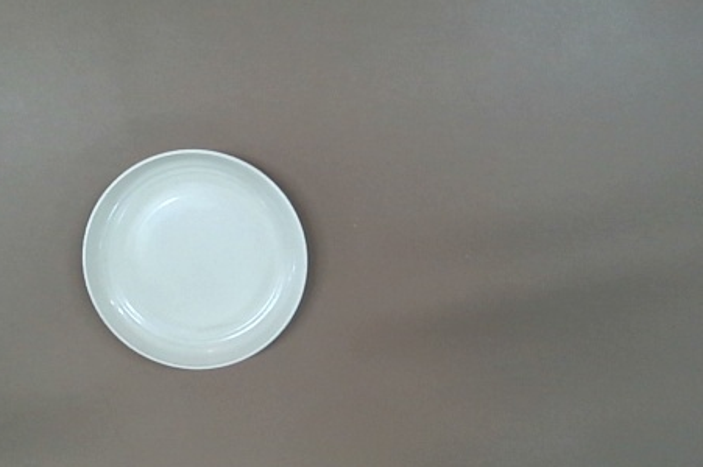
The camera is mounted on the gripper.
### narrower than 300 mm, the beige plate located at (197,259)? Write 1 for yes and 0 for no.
1

